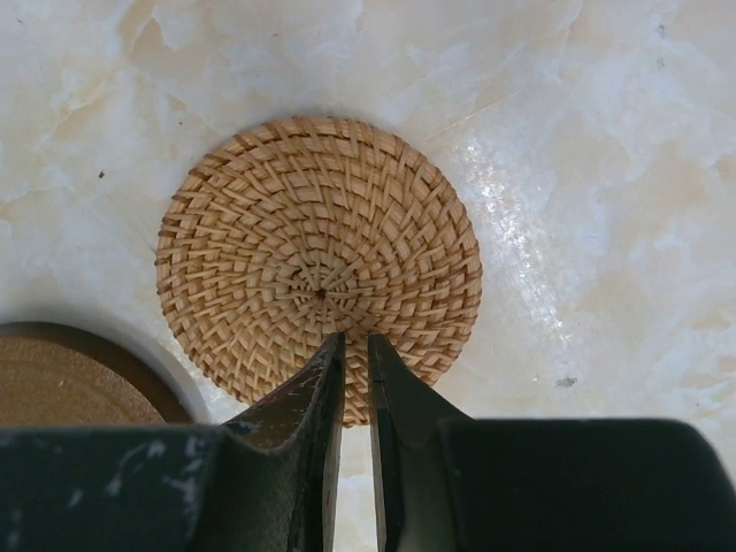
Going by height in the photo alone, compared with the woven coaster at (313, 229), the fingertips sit lower.
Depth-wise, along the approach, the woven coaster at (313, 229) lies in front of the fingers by 0.023m.
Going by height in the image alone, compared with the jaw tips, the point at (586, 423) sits lower.
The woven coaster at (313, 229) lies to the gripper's left.
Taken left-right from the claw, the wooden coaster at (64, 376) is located 0.101m to the left.
